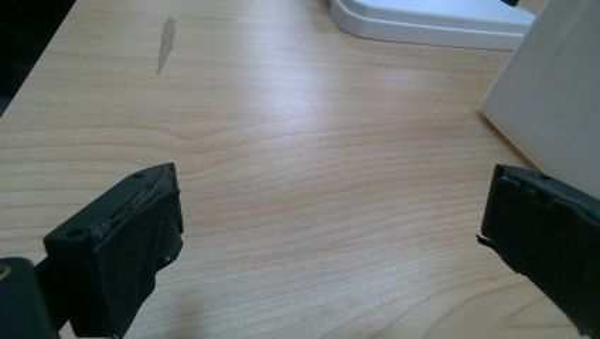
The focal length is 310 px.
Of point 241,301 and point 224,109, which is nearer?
point 241,301

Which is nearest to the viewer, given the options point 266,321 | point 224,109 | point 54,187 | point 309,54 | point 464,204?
point 266,321

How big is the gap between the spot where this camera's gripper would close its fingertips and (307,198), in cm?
3.5

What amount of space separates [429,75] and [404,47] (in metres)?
0.052

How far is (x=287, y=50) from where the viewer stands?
251 mm

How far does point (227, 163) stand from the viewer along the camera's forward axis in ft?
0.506

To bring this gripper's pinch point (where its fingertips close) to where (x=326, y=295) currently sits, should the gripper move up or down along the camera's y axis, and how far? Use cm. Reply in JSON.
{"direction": "down", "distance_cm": 4.0}

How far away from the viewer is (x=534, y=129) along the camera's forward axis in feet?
0.630

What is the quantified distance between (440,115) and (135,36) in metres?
0.232

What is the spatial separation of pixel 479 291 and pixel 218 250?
0.109 metres

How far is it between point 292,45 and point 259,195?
0.163m

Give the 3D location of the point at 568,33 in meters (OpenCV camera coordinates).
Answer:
(0.150, -0.077, 0.171)

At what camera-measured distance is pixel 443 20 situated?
30.0cm

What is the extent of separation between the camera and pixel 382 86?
0.772 feet

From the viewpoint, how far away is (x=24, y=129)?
5.80 inches

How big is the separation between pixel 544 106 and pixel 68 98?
277mm

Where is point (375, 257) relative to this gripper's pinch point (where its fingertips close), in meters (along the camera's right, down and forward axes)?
(0.023, 0.030, 0.017)

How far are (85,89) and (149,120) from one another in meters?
0.047

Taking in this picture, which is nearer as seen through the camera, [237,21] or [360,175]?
[360,175]

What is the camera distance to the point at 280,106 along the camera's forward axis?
0.639 ft

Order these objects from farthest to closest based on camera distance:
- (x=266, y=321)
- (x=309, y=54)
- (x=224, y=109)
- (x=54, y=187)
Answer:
1. (x=309, y=54)
2. (x=224, y=109)
3. (x=54, y=187)
4. (x=266, y=321)

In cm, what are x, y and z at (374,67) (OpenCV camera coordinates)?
(6.2, -8.6, 25.6)

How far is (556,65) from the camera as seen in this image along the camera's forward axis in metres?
0.178

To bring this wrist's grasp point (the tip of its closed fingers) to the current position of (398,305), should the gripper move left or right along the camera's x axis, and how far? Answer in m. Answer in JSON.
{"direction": "right", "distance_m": 0.028}

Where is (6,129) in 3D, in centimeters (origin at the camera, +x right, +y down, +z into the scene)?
(-14.0, -1.9, 14.5)

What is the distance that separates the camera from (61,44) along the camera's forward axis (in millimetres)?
202

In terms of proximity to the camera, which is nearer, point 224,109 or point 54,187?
point 54,187
